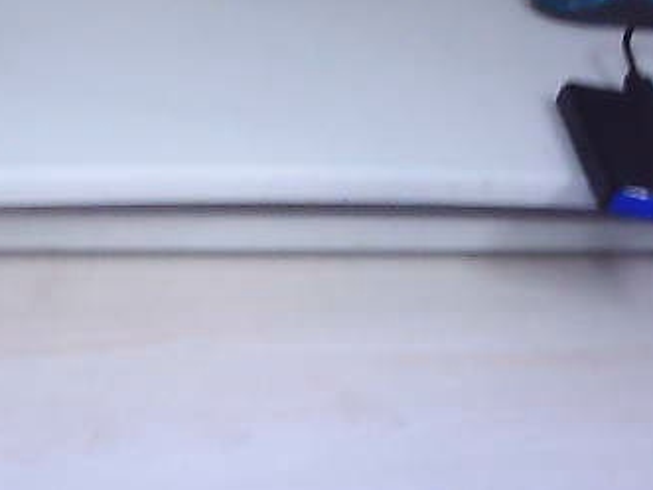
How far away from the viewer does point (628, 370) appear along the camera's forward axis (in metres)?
0.429

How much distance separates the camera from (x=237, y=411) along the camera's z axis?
355 mm

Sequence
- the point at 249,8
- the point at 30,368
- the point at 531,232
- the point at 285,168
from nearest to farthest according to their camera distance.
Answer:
the point at 30,368 < the point at 285,168 < the point at 531,232 < the point at 249,8

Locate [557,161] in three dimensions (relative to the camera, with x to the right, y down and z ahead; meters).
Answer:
(0.113, -0.041, 0.461)

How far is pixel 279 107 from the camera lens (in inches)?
17.71

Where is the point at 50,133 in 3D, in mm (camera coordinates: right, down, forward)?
(-122, -50, 388)

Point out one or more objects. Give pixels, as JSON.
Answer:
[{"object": "data cable", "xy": [628, 54]}]

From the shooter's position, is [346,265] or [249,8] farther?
[249,8]

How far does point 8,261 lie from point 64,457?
11.8 centimetres

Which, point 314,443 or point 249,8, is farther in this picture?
point 249,8

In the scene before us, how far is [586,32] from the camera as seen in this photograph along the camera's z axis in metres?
0.625

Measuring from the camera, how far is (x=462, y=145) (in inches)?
17.93

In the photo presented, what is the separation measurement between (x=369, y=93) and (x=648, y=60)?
8.61 inches

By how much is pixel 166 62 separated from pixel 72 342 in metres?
0.171

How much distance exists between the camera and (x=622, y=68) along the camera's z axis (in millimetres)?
581

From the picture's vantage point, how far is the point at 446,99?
0.494 m

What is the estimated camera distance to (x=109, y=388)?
0.349 metres

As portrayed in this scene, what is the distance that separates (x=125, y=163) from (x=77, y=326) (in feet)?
0.243
